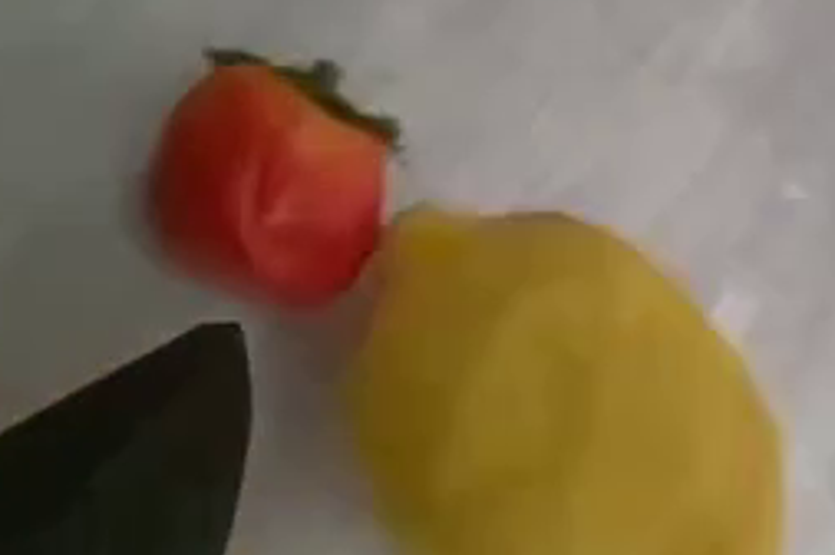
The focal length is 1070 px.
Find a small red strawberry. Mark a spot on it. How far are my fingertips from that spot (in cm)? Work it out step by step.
Where the fingertips would meet: at (590, 379), depth ≈ 10.9 cm
Small red strawberry: at (272, 183), depth ≈ 12.7 cm
Forward = object depth − fingertip depth = 12.7 − 10.9 = 1.8 cm
Right of the fingertips ≈ -3.6 cm
Down from the fingertips ≈ -2.0 cm
Straight-line distance = √(forward² + right² + down²) = √(1.8² + (-3.6)² + (-2.0)²) = 4.5 cm
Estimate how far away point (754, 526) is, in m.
0.12
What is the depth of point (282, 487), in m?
0.15
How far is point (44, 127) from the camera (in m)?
0.15
